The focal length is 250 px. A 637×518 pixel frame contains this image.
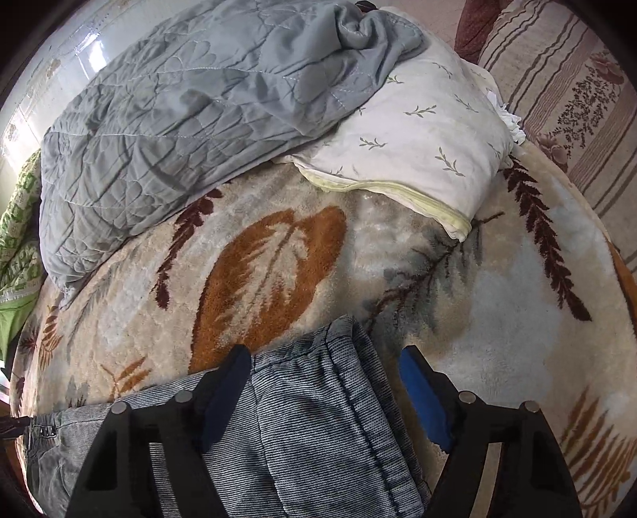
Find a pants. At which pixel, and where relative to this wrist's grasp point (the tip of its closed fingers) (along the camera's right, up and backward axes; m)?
(311, 418), offset (-0.007, -0.031, 0.021)

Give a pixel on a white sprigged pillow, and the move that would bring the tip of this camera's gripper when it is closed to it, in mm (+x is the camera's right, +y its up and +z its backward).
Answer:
(418,139), offset (72, 144, -25)

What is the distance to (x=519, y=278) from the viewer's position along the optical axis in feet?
0.440

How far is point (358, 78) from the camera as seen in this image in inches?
6.28

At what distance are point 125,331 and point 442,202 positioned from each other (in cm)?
30.8

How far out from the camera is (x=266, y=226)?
0.214m

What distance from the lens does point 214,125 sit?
17.7 cm

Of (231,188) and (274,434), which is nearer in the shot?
(274,434)

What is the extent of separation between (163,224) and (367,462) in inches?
12.14

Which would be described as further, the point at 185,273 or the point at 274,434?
the point at 185,273

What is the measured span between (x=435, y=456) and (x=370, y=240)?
0.493 feet

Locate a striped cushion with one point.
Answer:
(577, 99)

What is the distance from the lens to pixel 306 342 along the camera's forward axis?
0.135m

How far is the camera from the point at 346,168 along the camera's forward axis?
20.0cm

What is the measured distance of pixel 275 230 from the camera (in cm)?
21.0

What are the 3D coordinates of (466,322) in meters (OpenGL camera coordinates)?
(0.088, -0.025, -0.131)

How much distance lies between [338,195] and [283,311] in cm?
11.3

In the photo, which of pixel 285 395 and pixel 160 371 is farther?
pixel 160 371

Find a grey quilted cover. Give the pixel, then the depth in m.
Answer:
(198, 119), 0.167 m

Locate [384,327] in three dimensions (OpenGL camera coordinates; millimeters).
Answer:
(36, -27, -139)

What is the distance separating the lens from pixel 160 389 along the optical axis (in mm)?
145
